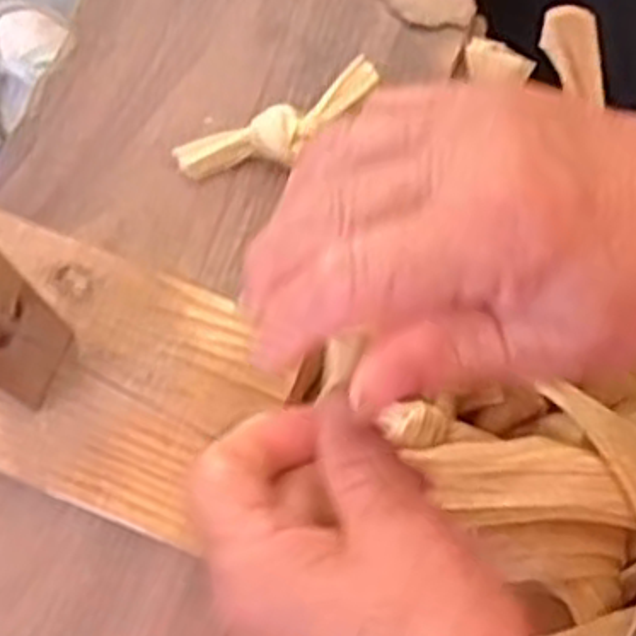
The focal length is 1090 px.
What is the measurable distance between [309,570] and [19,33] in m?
0.604

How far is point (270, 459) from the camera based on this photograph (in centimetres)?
31.1

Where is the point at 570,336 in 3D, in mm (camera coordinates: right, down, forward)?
(63, 5, 269)

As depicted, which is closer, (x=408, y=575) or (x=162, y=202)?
(x=408, y=575)

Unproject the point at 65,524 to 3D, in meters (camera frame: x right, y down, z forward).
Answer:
(-0.092, 0.076, 0.404)

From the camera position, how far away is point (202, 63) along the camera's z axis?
0.461m

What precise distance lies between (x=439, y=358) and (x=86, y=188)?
226 mm

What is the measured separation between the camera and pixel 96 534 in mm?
400

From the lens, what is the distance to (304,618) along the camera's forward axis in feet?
0.874

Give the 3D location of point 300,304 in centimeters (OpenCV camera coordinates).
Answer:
(-0.4, -0.3, 27.6)

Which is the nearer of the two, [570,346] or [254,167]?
[570,346]

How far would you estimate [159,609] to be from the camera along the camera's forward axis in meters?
0.386

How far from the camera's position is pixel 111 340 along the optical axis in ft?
1.331

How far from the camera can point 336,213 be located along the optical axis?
27.7 centimetres

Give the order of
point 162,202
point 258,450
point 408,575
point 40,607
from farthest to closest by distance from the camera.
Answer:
point 162,202 → point 40,607 → point 258,450 → point 408,575

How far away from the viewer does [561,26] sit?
40.6 centimetres

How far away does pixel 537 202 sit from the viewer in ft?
0.832

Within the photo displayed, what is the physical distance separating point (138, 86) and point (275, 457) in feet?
0.680

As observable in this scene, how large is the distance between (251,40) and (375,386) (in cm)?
23.6

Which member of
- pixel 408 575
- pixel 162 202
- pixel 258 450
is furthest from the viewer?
pixel 162 202

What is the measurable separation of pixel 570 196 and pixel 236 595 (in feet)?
0.424

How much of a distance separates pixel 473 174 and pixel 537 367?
2.04 inches

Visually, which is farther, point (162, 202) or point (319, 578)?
point (162, 202)
